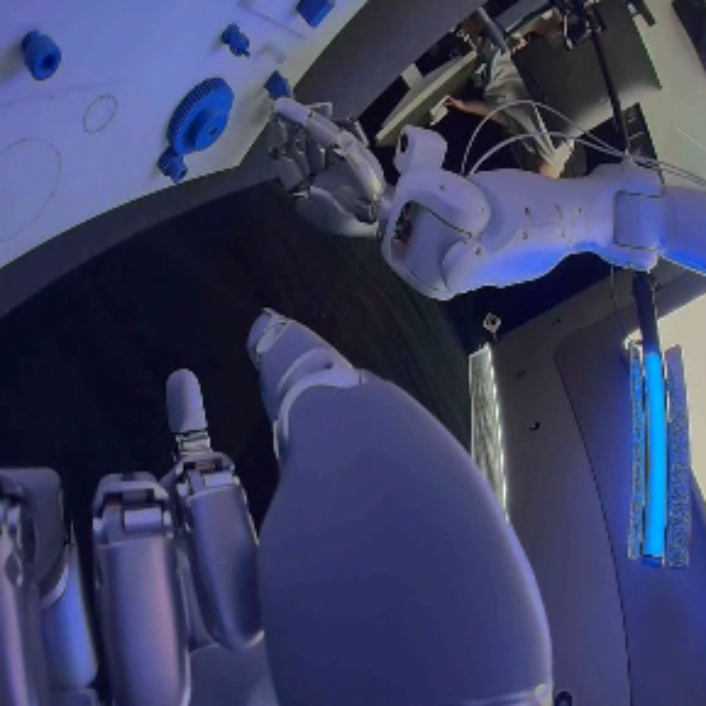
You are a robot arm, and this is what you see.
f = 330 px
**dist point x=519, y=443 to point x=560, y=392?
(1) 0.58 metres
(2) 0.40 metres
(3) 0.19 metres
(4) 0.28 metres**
(2)

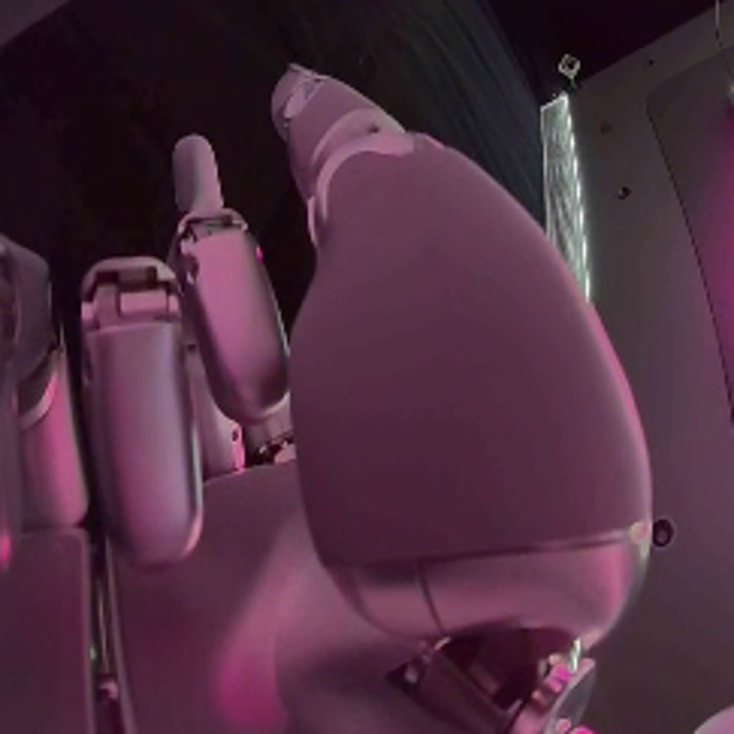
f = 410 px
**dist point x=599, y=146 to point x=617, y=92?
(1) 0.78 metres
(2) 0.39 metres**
(2)

